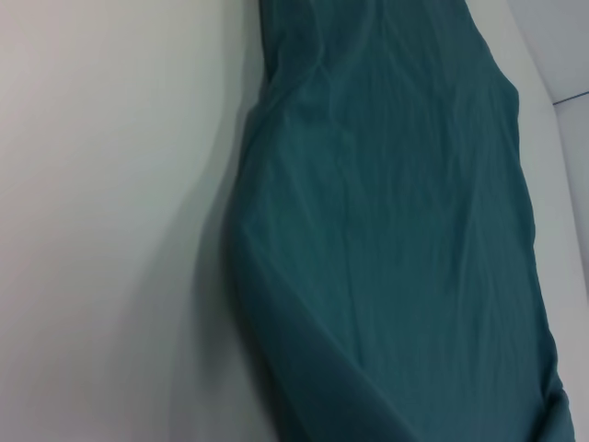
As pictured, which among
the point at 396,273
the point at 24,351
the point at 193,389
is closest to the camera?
the point at 24,351

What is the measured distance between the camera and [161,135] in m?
0.208

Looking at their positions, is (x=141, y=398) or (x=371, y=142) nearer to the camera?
(x=141, y=398)

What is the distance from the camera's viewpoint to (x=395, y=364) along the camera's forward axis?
12.50 inches

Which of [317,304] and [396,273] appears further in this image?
[396,273]

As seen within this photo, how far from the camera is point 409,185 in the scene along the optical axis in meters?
0.402

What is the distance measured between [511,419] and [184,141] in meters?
0.376

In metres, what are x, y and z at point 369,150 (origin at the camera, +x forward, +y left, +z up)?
(0.360, -0.052, 0.048)

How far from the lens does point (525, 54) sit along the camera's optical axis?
1.029m

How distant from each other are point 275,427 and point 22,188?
0.429ft

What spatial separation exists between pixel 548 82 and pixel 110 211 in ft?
3.831

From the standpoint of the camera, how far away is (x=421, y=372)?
1.127 ft

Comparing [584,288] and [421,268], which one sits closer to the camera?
[421,268]

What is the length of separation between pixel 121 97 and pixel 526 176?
69.5cm

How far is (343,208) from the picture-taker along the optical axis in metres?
0.310

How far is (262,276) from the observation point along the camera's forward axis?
22.1cm

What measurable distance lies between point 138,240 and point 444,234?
299 millimetres

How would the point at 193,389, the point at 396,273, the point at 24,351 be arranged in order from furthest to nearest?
the point at 396,273 → the point at 193,389 → the point at 24,351

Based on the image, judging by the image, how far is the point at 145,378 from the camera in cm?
17.7

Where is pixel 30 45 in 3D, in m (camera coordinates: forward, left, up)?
(0.171, 0.078, 0.054)

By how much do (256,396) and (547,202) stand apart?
2.520 ft

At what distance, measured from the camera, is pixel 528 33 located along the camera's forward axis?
3.465 feet

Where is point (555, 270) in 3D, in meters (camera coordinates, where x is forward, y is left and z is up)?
(0.787, -0.371, -0.063)
